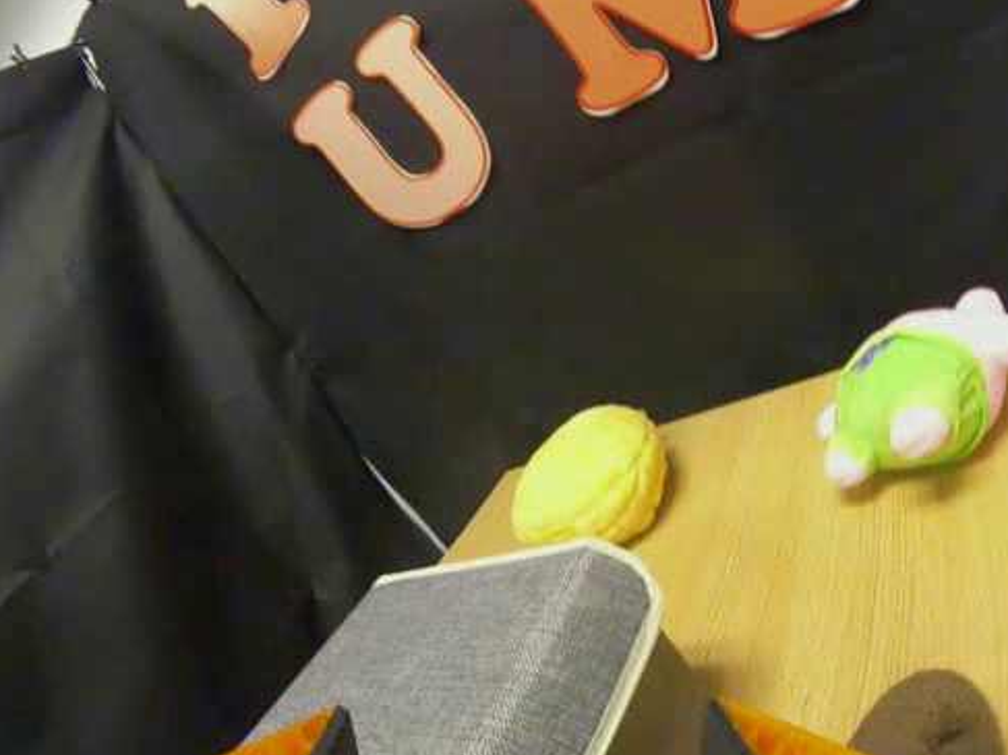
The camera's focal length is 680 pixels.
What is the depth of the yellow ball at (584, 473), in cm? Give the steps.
True size: about 13.7 cm
Edges: (521, 475), (666, 472)
Apparent size = sqrt((666 - 521)^2 + (475 - 472)^2) = 145 px
Depth = focal length * true size / apparent size = 680 * 13.7 / 145 = 64.2 cm
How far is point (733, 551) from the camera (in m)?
0.535
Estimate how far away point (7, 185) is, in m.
0.953
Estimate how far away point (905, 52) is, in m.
0.501
